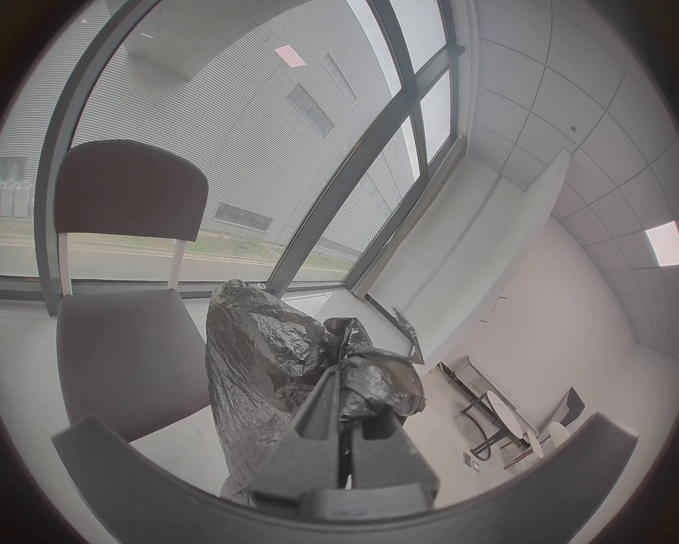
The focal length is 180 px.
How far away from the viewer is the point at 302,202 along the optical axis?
1.249m

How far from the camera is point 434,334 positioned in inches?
71.98

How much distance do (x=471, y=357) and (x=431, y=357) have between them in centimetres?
143.9

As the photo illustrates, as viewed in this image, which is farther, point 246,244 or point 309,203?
point 309,203

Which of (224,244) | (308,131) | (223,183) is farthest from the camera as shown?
(224,244)

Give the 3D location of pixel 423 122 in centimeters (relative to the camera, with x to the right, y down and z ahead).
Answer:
(83.3, -147.6, 137.8)

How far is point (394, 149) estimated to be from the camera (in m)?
1.508

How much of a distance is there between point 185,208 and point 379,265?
8.210 ft

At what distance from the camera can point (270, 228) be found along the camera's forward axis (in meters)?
1.198

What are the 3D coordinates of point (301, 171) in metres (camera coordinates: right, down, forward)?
(-0.239, -0.644, 1.064)

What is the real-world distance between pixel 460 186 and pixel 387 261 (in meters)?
1.649

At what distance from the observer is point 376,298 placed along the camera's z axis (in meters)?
2.931

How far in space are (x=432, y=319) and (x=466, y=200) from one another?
6.104ft

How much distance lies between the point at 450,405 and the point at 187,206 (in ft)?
8.938

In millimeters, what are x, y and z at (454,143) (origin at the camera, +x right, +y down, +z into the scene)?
(1641, -1828, 1989)

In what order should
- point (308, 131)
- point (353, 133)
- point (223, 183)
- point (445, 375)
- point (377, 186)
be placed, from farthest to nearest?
point (445, 375) > point (377, 186) > point (353, 133) > point (308, 131) > point (223, 183)

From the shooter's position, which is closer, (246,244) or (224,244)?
(224,244)

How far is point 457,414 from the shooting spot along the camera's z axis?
60.55 inches

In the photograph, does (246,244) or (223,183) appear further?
(246,244)

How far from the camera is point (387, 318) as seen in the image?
9.302 feet

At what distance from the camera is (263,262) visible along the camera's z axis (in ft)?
4.450

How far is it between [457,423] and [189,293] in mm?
2688

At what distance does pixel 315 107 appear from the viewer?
80.3 cm
